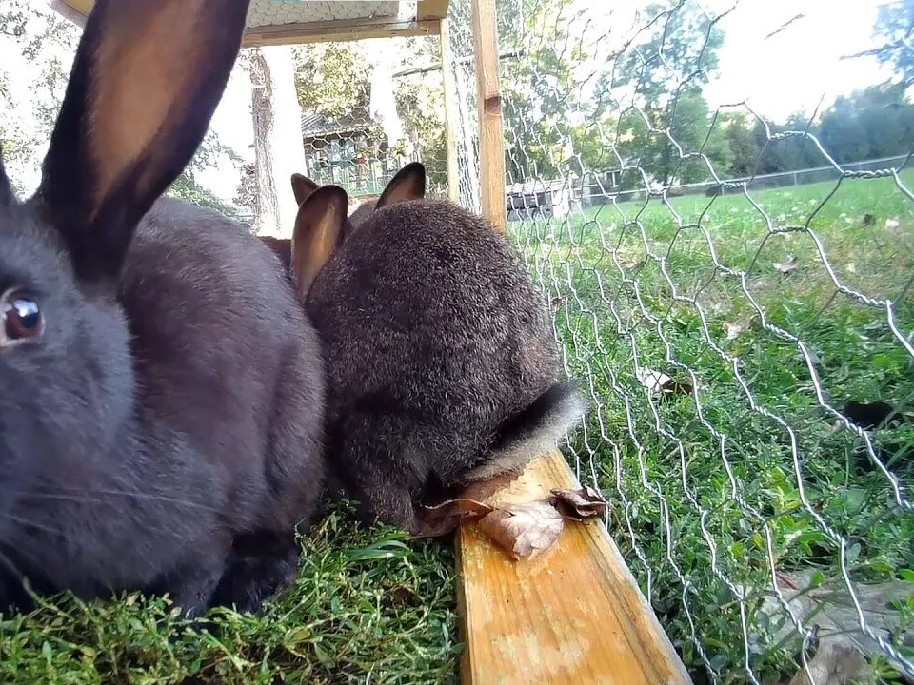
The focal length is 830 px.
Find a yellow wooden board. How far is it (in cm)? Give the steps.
Pixel: (556, 608)
Edges: (456, 542), (688, 681)
Size in pixels = √((688 - 456)² + (681 - 542)²) = 270 px
Actual size ≈ 12.0 cm
Distance = focal length · actual size / size in pixels = 830 · 12.0 / 270 = 36.9 cm
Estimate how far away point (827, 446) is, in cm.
44.7
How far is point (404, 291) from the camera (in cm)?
48.1
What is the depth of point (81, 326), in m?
0.311
